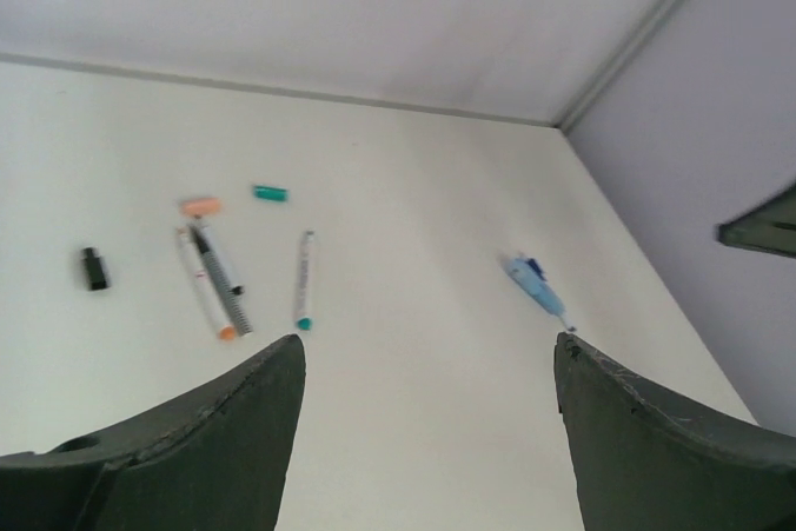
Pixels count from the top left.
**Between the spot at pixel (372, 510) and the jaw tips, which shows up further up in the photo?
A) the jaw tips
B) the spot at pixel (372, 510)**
A

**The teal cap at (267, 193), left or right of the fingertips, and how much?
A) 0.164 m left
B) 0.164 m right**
A

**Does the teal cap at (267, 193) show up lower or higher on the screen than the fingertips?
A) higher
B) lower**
A

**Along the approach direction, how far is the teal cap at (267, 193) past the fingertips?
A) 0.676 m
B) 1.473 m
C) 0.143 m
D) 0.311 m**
D

